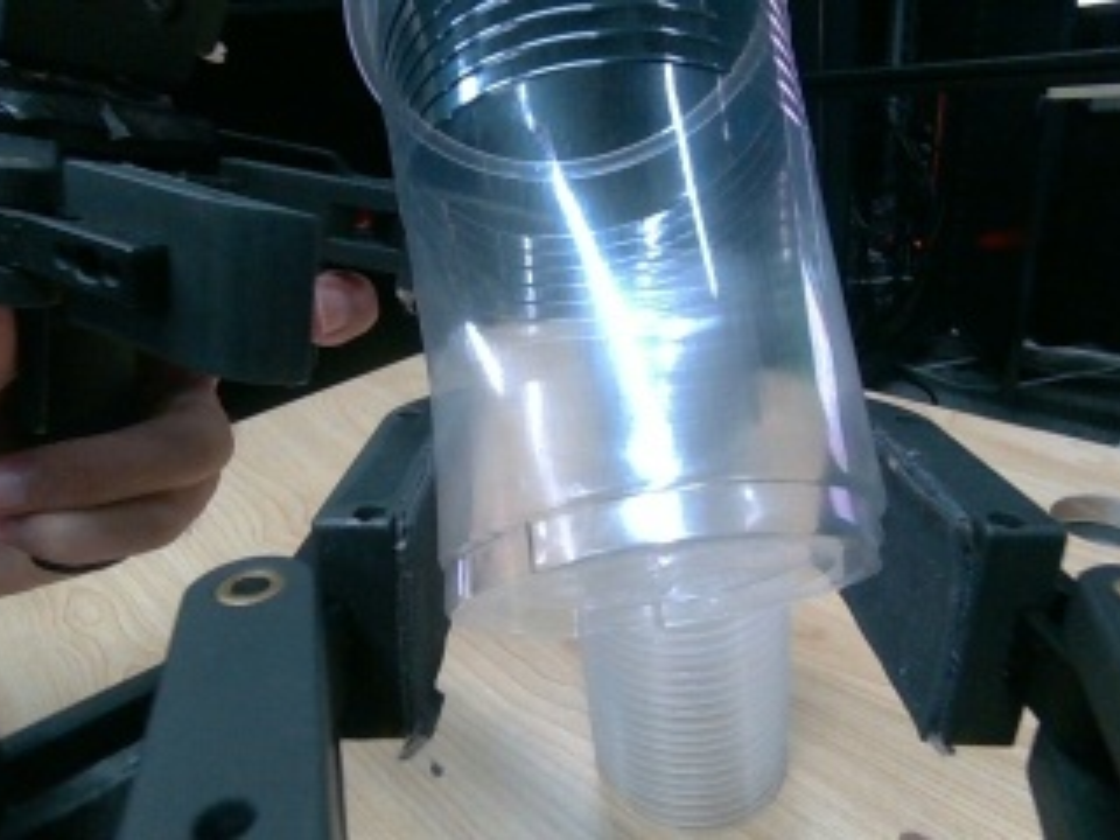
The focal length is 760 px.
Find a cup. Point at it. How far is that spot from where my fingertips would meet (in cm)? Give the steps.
Where the fingertips would meet: at (633, 463), depth ≈ 11.2 cm
Cup: at (638, 330), depth ≈ 7.2 cm
Ahead = object depth - fingertip depth = 7.2 - 11.2 = -4.0 cm
Right of the fingertips ≈ -0.3 cm
Down from the fingertips ≈ -1.5 cm
Total distance = sqrt(ahead^2 + right^2 + down^2) = sqrt((-4.0)^2 + (-0.3)^2 + (-1.5)^2) = 4.3 cm
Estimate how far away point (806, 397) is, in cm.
7.3
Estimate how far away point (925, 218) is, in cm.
195.0
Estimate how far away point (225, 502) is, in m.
0.498
